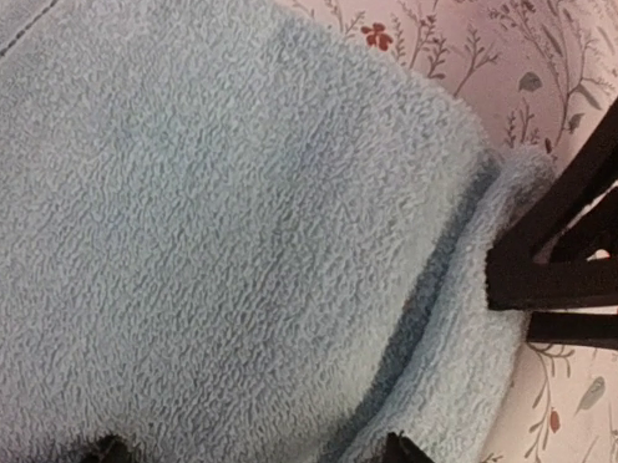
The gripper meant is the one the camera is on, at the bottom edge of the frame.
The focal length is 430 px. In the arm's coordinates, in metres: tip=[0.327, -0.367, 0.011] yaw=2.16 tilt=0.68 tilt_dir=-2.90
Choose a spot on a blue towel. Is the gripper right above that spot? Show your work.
Blue towel: at (182, 227)
Spot straight below the gripper: (253, 457)
Gap right in the image ≈ -0.017 m
Gap up in the image ≈ 0.057 m
Image right, in the arm's axes = (cos(yaw), sin(yaw)) = (cos(2.16), sin(2.16)) = (-0.556, 0.831)
Image up, in the arm's axes = (-sin(yaw), cos(yaw)) = (-0.831, -0.556)
Move = gap right · image right + gap up · image up = -0.017 · (-0.556, 0.831) + 0.057 · (-0.831, -0.556) = (-0.038, -0.046) m
Target = tip + move = (0.327, -0.367) + (-0.038, -0.046) = (0.289, -0.413) m
Distance to move = √((-0.038)² + (-0.046)²) = 0.060 m
Lined up (within 0.02 m)? 0.060 ≥ 0.02, so no
